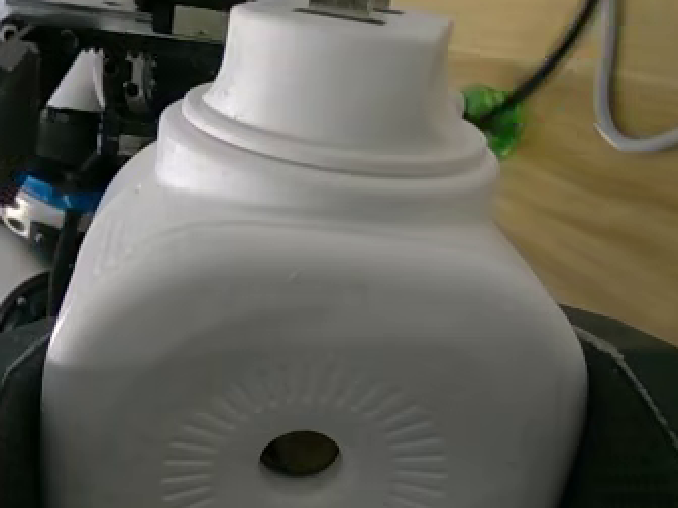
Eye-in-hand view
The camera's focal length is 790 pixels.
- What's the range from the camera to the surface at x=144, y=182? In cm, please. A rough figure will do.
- Around 9 cm.
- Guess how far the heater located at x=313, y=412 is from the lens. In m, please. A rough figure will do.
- 0.08 m, roughly.
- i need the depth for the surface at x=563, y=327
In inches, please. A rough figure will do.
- It's about 3 in away.
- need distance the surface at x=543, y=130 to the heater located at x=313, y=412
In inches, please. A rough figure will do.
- Just about 16 in.
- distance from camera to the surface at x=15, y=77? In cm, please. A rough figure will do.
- That's 16 cm.
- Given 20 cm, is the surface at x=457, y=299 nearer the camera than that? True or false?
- True
